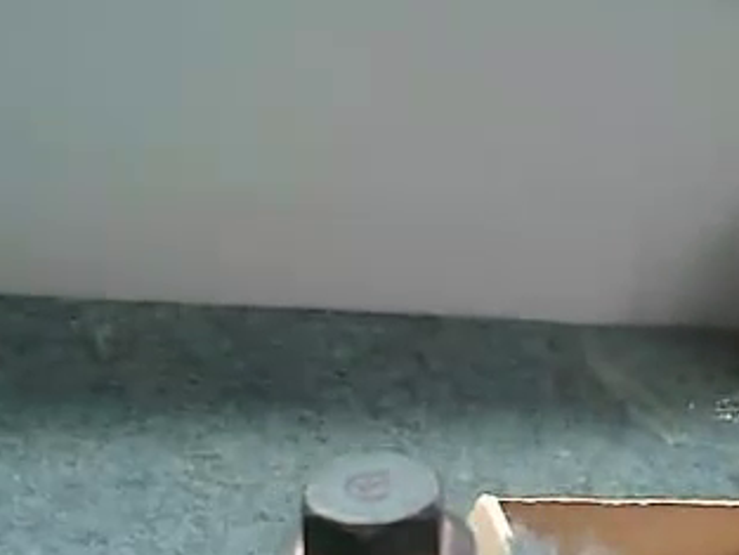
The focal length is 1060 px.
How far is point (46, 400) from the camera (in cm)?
43.6
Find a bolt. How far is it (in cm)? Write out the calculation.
Location: (374, 513)
Edge pixels: (303, 518), (442, 518)
Size in pixels = 442 - 303 = 139 px
Physical size ≈ 1.5 cm
Distance = focal length · physical size / size in pixels = 1060 · 1.5 / 139 = 11.4 cm
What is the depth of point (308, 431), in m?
0.471
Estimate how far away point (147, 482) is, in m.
0.413
